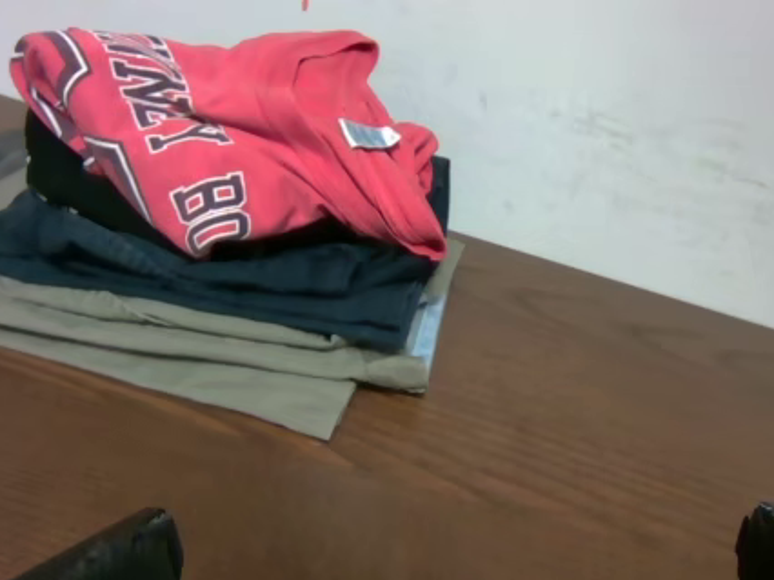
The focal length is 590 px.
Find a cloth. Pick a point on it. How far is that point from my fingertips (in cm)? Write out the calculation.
Where the fingertips would meet: pixel (456, 537), depth ~ 9.5 cm
Cloth: pixel (226, 153), depth ~ 34.2 cm
Ahead = object depth - fingertip depth = 34.2 - 9.5 = 24.7 cm
Right of the fingertips ~ -13.7 cm
Down from the fingertips ~ -13.5 cm
Distance = sqrt(ahead**2 + right**2 + down**2) = sqrt(24.7**2 + (-13.7)**2 + (-13.5)**2) = 31.3 cm
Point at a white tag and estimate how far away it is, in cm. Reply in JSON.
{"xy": [367, 137], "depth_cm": 38.1}
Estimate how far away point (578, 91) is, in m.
0.545
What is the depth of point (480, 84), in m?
0.550
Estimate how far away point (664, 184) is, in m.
0.580
